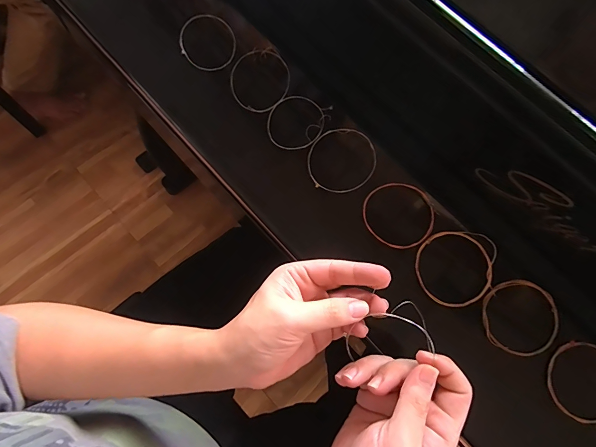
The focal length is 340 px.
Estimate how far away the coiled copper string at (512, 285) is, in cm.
33.6
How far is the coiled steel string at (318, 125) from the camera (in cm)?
38.4
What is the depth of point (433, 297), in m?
0.331
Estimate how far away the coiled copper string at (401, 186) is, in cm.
36.2
